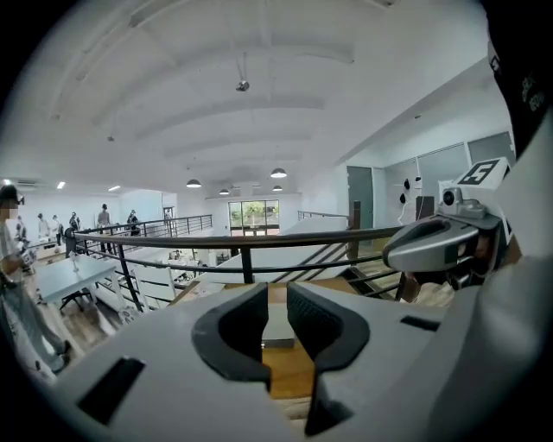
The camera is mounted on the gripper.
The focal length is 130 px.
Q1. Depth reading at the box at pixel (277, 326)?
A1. 1.3 feet.

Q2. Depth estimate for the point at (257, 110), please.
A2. 9.1 feet.

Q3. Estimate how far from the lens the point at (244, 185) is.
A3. 21.7 feet.

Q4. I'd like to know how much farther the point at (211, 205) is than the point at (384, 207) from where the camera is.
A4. 11.6 feet.

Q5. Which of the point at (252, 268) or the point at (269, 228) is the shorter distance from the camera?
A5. The point at (252, 268).

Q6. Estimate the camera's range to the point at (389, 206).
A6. 11.3 feet.

